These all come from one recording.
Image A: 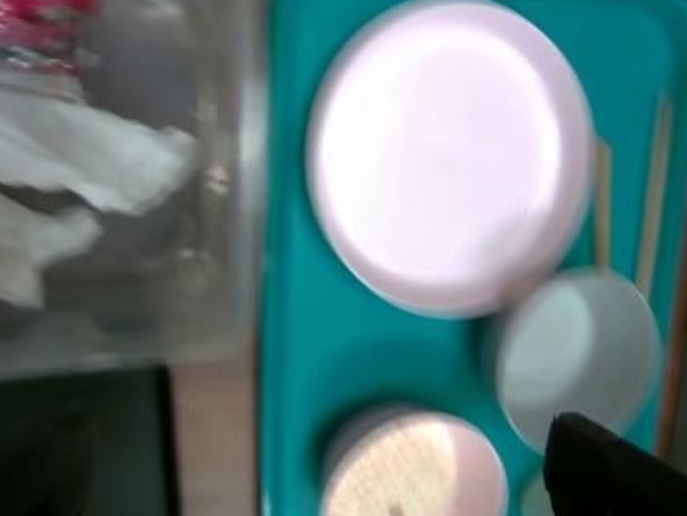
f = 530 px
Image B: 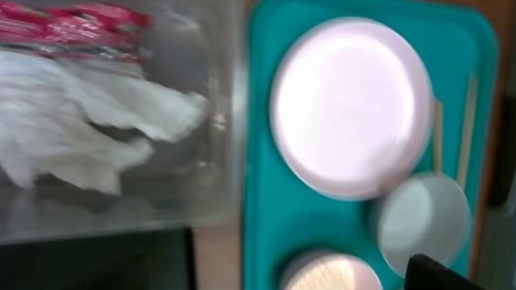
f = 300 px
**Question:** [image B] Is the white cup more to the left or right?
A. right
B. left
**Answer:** A

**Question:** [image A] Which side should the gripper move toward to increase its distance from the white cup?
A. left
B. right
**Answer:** A

